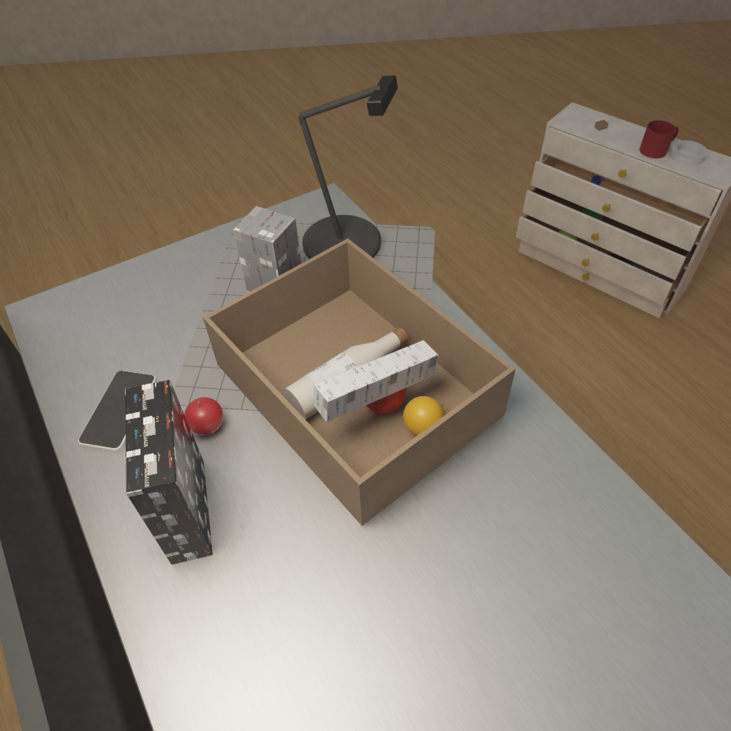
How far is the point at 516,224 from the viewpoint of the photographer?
2.810m

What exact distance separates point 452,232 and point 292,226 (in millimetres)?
1801

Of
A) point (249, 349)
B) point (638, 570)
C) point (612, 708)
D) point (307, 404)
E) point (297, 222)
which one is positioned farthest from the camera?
point (297, 222)

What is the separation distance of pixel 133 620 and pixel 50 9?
3966mm

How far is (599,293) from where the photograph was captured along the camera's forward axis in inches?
99.54

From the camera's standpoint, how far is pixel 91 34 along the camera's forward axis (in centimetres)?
379.8

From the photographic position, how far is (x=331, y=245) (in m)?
1.306

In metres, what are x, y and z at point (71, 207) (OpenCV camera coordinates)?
(-1.350, -0.723, 2.967)

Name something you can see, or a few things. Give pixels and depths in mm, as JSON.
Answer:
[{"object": "bottle", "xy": [338, 365], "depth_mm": 1046}]

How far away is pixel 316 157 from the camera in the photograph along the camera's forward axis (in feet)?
3.903

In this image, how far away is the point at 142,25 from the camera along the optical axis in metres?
3.784

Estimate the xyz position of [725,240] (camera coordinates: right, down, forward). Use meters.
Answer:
(1.508, -0.522, 2.709)

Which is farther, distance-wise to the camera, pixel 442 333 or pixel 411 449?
pixel 442 333

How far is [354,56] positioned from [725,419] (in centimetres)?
293.4

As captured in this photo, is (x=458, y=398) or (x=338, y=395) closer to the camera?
(x=338, y=395)

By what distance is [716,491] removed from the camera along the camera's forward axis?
197.1 centimetres

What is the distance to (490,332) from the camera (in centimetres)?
241.2

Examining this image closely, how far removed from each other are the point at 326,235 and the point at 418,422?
52.3cm
